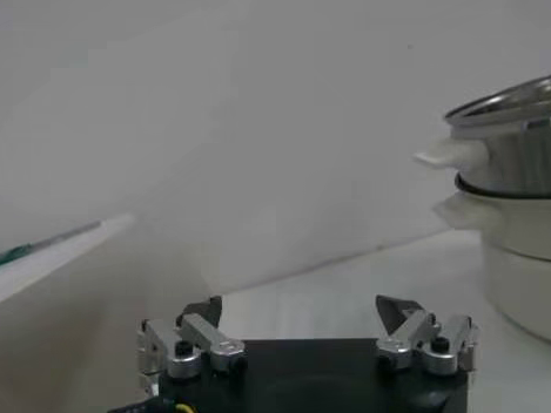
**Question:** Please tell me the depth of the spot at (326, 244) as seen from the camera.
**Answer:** 71.2cm

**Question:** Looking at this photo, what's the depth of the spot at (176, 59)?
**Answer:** 64.8cm

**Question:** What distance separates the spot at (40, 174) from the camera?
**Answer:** 69.6cm

